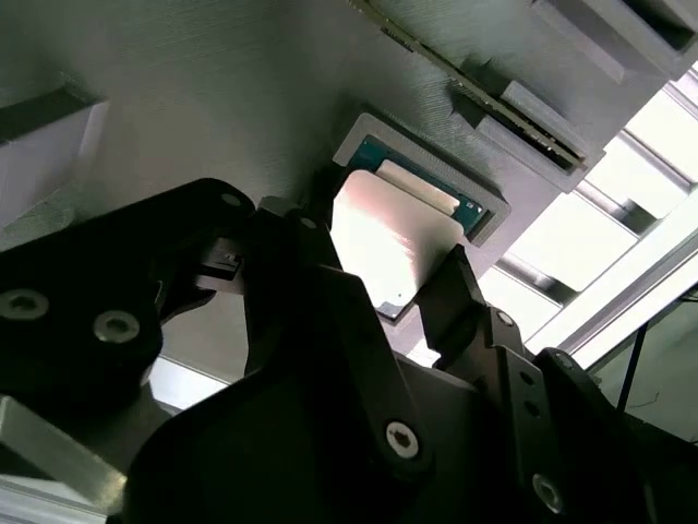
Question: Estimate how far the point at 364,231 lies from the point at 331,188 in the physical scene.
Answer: 1.8 centimeters

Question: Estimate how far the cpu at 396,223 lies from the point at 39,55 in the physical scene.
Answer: 11.8 centimeters

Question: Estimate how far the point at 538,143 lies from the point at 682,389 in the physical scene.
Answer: 149.2 centimeters

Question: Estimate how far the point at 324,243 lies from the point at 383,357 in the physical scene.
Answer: 4.0 centimeters

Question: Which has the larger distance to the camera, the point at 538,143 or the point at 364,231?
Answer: The point at 364,231

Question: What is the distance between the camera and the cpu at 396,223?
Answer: 14.2 centimeters

